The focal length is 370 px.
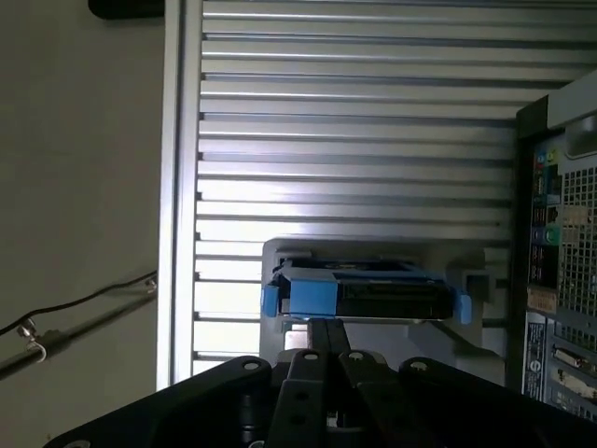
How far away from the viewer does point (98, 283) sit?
3.824 ft

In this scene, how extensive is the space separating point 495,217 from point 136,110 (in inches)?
44.53

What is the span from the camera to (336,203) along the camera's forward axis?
0.364 meters

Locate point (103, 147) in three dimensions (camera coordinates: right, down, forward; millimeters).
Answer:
(-627, -260, 1167)

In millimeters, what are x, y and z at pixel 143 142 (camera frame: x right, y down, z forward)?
(-495, -273, 1162)

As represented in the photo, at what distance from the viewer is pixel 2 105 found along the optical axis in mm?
1176

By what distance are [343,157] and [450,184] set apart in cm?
10.8

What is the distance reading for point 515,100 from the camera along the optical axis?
1.186 feet

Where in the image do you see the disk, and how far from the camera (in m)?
[371,293], 0.211 m

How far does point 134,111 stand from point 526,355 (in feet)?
3.957

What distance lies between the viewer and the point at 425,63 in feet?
1.188

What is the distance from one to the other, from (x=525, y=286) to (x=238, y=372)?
33.5cm

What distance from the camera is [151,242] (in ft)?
3.805

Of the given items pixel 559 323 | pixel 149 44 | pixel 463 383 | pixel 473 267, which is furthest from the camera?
pixel 149 44

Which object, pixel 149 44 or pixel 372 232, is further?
pixel 149 44

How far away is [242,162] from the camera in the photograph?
365 millimetres

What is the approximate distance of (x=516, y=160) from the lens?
13.98 inches

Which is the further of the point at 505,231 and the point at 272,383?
the point at 505,231
